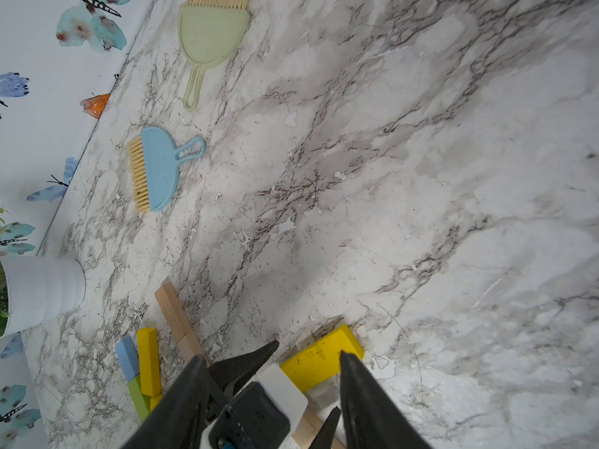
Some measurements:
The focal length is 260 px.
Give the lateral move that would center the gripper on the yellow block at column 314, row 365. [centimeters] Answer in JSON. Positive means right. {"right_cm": 4.5}
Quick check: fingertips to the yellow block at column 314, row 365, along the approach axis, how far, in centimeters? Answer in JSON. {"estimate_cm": 10.4}
